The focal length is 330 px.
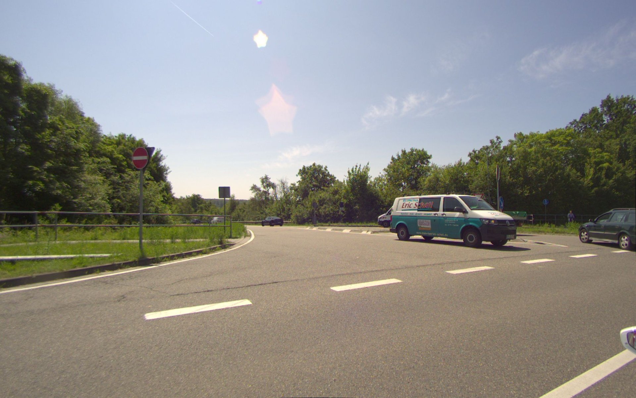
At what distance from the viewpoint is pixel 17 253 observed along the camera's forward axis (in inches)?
285

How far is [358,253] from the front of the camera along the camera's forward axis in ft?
30.5

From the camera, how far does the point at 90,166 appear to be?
24.7m

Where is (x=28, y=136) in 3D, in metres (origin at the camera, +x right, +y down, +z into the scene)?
(-18.54, -3.95, 20.72)

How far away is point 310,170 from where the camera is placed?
55224 mm

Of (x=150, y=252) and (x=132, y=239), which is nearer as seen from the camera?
(x=150, y=252)

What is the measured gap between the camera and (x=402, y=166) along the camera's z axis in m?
44.7

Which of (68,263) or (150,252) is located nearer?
(68,263)

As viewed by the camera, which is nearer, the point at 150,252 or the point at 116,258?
the point at 116,258

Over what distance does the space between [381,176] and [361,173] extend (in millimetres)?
3771

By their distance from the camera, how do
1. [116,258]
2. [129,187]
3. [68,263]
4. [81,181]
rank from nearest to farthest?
[68,263]
[116,258]
[81,181]
[129,187]

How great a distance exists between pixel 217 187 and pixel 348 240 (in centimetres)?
828

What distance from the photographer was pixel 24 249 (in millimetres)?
7692

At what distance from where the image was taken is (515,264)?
7931 millimetres

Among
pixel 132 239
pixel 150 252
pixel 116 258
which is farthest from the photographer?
pixel 132 239

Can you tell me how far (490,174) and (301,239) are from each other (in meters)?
30.3

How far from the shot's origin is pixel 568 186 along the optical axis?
3415 centimetres

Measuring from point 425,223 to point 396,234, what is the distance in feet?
5.78

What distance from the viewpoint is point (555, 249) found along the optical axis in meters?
10.5

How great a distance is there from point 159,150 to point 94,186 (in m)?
23.5

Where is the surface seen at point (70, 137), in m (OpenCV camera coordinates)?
(-17.27, -4.23, 22.49)

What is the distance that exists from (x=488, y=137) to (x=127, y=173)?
4187 cm

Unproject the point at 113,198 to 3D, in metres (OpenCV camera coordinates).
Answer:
(-17.63, -0.23, 27.74)
